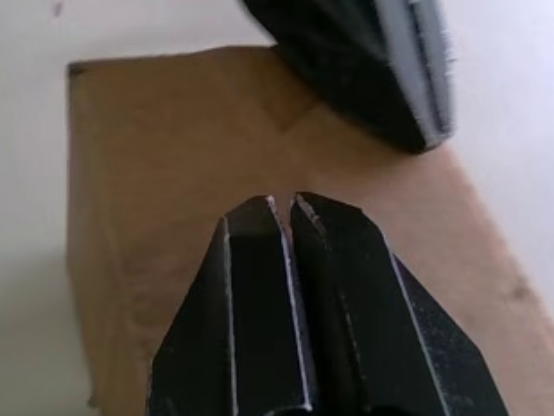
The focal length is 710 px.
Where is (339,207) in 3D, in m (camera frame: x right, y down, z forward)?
(0.009, 0.000, 0.098)

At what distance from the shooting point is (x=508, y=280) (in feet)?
0.390

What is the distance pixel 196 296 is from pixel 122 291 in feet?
0.117

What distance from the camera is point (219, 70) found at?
13.0cm

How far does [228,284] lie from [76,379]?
0.296 ft

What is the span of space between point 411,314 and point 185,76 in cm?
7.3

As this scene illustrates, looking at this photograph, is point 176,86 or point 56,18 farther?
point 56,18

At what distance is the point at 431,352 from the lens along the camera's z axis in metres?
0.068

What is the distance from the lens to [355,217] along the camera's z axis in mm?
93

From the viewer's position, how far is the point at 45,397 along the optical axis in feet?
0.481

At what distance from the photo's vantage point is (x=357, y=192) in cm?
12.3

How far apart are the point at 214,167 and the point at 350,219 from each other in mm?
35

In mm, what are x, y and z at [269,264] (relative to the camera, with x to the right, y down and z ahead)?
(-1, 6, 77)

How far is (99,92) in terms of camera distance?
0.408 feet

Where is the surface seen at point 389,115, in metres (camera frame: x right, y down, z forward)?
(0.020, -0.016, 0.127)

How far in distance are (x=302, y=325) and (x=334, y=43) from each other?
0.069 m

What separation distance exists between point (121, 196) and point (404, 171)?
5.0 centimetres

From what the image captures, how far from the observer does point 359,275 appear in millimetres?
76

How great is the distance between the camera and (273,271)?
0.076 m

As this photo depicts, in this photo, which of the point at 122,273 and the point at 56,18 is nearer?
the point at 122,273

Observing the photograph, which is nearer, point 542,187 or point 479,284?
point 479,284
